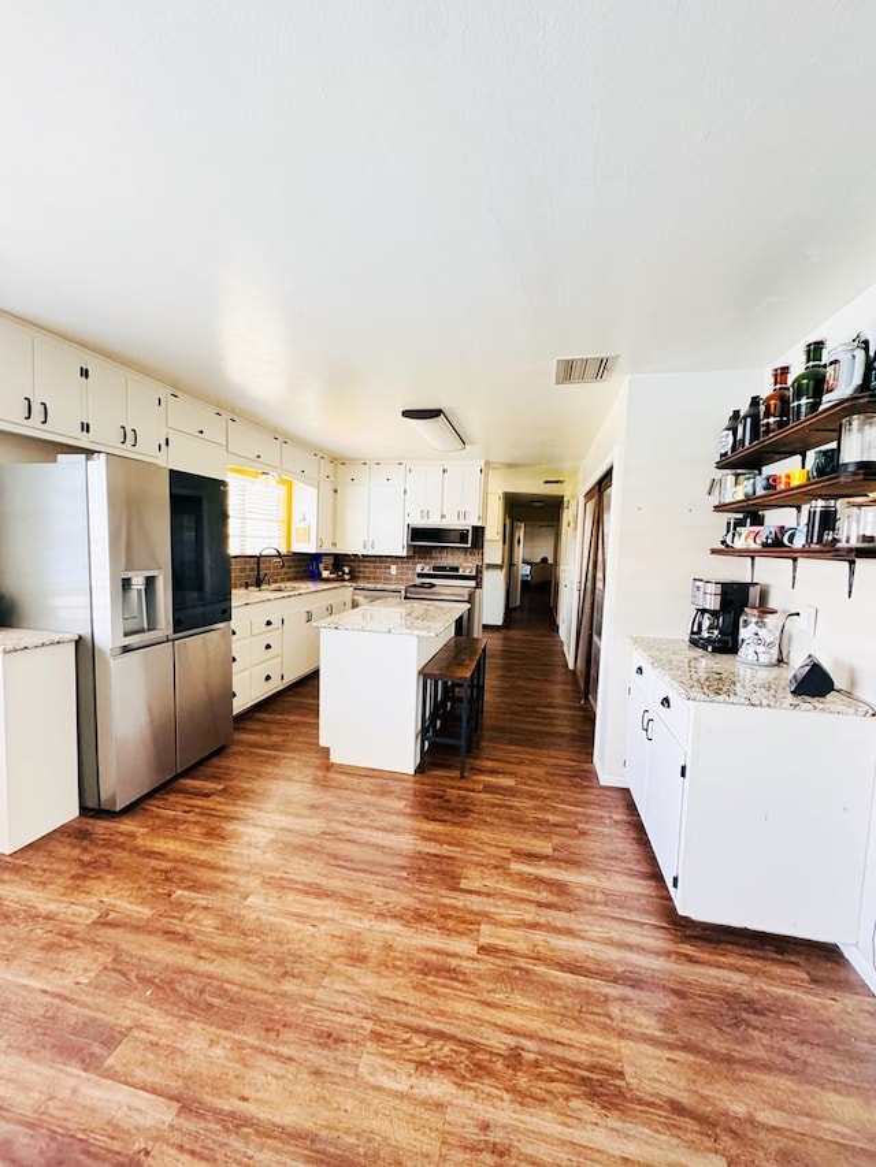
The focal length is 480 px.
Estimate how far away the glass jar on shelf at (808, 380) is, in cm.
182.1
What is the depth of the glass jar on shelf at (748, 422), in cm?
229.7
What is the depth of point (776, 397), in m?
2.100
